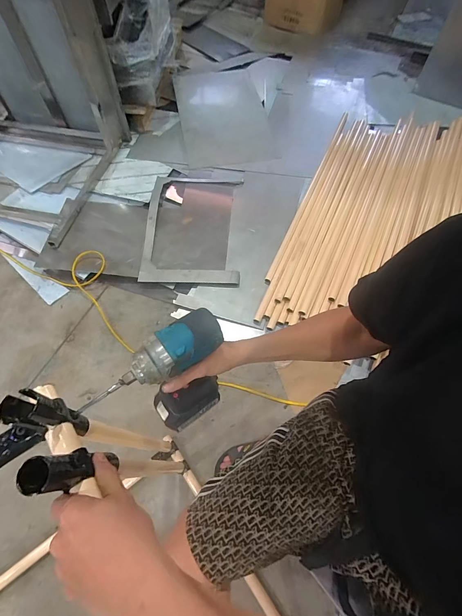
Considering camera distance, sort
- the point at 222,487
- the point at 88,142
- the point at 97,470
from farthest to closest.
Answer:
1. the point at 88,142
2. the point at 222,487
3. the point at 97,470

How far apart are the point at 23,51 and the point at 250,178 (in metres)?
1.110

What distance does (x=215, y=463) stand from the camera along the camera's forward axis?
901 mm

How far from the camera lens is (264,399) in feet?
3.256

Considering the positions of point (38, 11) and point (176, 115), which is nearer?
point (38, 11)

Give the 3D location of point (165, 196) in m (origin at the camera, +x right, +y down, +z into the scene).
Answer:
(-0.300, -0.512, 1.361)

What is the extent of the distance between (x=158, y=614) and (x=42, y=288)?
1237mm

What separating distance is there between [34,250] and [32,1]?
0.894m

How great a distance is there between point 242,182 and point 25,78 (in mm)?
1119

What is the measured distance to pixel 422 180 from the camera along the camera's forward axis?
1460 millimetres

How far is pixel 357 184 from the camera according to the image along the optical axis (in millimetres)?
1463

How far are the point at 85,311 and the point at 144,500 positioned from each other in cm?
68.4

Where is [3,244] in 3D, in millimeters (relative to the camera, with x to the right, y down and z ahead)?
(-981, -272, 1279)

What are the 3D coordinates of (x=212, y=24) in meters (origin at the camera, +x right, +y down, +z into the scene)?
(-0.132, -2.049, 2.151)

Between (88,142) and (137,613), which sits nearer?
(137,613)

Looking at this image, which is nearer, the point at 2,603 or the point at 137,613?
the point at 137,613

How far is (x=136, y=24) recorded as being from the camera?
145.4 cm

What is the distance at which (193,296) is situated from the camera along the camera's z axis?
3.783ft

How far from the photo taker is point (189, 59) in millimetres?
1956

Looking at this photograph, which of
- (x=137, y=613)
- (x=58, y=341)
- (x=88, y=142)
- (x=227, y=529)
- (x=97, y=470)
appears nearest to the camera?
(x=137, y=613)

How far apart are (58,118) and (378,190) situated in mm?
1658

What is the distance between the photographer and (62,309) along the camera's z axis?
1139 mm

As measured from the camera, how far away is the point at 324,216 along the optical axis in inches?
53.58
